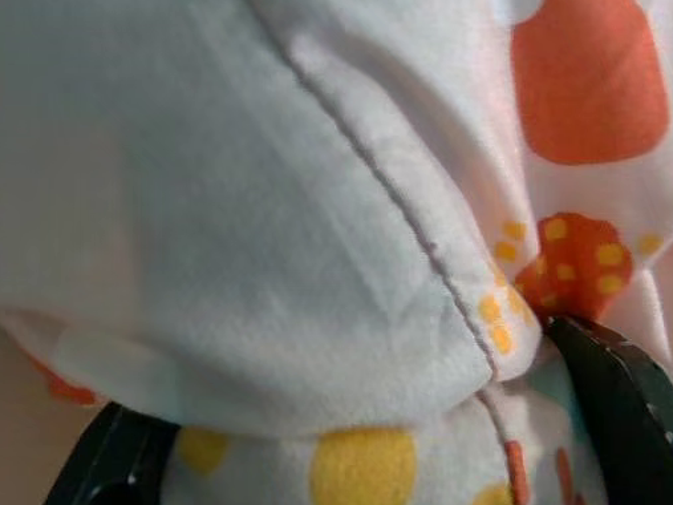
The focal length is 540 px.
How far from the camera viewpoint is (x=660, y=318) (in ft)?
0.324

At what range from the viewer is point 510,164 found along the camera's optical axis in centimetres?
7.5

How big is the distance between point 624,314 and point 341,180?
66 millimetres

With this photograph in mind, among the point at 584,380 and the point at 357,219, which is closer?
the point at 357,219

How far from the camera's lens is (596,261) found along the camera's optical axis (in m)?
0.090

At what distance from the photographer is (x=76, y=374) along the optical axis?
70 millimetres

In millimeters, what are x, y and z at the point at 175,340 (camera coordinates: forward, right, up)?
(63, -18, -10)

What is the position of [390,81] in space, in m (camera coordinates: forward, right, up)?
(0.062, 0.006, 0.019)

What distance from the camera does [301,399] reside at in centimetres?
6.1

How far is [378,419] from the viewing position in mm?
63

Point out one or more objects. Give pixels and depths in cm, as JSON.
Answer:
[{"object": "spotted fabric", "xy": [359, 257], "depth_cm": 5.9}]

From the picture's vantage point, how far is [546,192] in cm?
8.5

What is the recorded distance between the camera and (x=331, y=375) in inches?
2.40

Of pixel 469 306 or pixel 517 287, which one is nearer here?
pixel 469 306

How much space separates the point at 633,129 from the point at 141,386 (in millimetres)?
76

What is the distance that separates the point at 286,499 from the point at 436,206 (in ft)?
0.123
